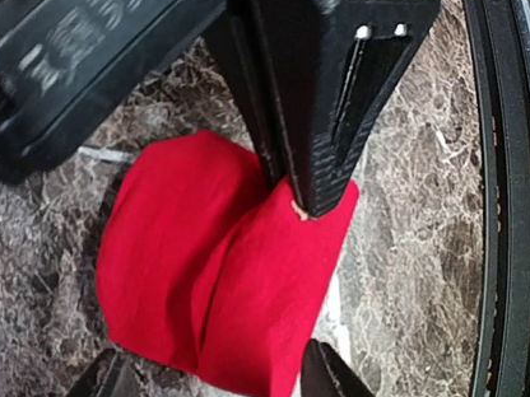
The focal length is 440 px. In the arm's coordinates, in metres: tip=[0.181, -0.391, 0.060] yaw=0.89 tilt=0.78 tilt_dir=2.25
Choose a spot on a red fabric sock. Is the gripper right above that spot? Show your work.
Red fabric sock: at (213, 272)
Where the gripper would land: (193, 344)
Gap right in the image ~ 0.006 m
Gap up in the image ~ 0.023 m
Image right, in the arm's axes = (cos(yaw), sin(yaw)) = (cos(0.89), sin(0.89)) = (0.629, 0.777)
Image up, in the arm's axes = (-sin(yaw), cos(yaw)) = (-0.777, 0.629)
Move = gap right * image right + gap up * image up = 0.006 * (0.629, 0.777) + 0.023 * (-0.777, 0.629) = (-0.014, 0.019) m
New position = tip + move = (0.181, -0.391) + (-0.014, 0.019) = (0.167, -0.372) m
Distance to move = sqrt((-0.014)**2 + 0.019**2) = 0.024 m
Lined up (within 0.02 m)? 0.024 >= 0.02, so no
